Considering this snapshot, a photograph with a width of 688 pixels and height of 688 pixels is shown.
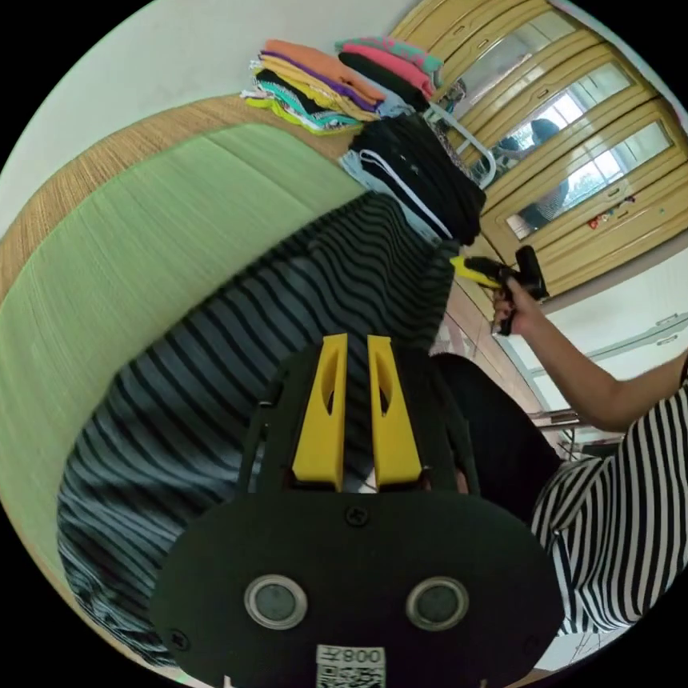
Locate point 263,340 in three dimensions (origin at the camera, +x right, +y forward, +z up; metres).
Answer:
(-0.097, 0.262, 0.005)

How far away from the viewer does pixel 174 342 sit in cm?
21.2

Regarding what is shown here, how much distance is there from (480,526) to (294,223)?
45.1cm

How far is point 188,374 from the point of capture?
0.213 metres

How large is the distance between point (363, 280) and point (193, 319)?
0.262 m

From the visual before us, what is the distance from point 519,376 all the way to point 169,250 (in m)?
2.417

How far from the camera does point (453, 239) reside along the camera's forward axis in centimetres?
51.9

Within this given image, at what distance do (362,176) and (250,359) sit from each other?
544 mm

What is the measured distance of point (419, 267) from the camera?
0.483 metres

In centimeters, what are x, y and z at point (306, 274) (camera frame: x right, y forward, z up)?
(-5.2, 29.6, 9.4)

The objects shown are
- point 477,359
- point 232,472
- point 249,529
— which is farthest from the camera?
point 477,359

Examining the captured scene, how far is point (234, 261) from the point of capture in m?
0.312

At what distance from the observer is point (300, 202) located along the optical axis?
39.9 centimetres

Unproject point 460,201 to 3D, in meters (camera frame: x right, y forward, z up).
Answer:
(0.285, 0.449, 0.360)

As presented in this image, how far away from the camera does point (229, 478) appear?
206 millimetres

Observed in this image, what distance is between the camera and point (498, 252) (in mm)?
1161

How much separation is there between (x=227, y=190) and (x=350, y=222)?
25.0 cm

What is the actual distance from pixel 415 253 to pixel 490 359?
142.4cm

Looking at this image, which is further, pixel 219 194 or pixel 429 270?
pixel 429 270

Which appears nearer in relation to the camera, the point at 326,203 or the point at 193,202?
the point at 193,202

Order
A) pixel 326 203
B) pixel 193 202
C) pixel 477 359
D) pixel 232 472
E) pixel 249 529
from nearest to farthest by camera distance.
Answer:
pixel 249 529 → pixel 232 472 → pixel 193 202 → pixel 326 203 → pixel 477 359

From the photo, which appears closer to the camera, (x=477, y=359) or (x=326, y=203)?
(x=326, y=203)

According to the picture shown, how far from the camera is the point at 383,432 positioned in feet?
0.239
